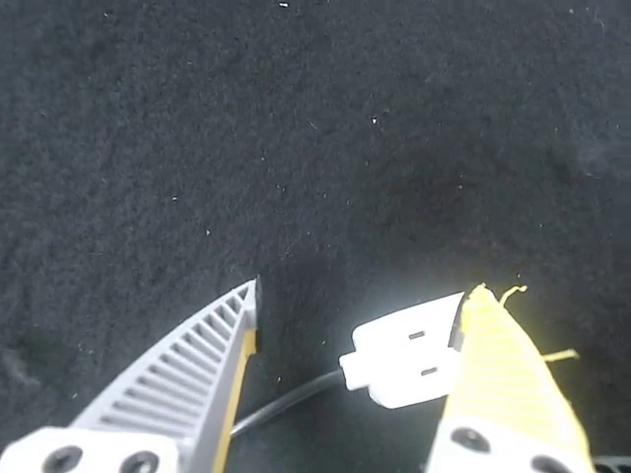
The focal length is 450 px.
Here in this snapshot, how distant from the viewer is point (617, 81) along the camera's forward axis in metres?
0.217

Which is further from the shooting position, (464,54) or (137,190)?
(464,54)

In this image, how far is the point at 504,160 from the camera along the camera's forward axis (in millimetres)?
195

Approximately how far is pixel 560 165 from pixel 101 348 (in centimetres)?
19.9

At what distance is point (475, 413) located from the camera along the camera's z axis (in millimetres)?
84

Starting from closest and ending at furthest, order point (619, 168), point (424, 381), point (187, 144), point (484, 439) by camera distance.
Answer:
1. point (484, 439)
2. point (424, 381)
3. point (187, 144)
4. point (619, 168)

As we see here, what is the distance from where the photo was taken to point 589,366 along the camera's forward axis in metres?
0.175

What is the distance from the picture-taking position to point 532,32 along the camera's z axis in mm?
217

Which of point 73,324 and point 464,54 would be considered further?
point 464,54

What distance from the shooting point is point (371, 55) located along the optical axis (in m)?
0.198

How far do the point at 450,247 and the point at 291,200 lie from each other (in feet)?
0.217

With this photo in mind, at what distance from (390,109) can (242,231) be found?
3.27 inches

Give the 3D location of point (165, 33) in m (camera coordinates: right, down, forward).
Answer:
(-0.057, -0.080, 0.184)

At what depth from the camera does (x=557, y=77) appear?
21.2cm

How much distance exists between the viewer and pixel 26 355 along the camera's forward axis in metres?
0.146

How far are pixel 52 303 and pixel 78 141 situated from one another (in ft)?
0.195

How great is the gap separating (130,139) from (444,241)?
0.420 feet

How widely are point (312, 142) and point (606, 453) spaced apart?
0.163m

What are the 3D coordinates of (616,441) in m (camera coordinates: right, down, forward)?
(0.118, 0.080, 0.168)

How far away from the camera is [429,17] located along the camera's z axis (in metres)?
0.209

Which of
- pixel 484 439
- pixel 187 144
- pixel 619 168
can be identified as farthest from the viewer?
pixel 619 168

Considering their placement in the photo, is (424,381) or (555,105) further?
(555,105)

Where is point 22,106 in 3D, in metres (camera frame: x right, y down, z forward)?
(-0.105, -0.046, 0.168)
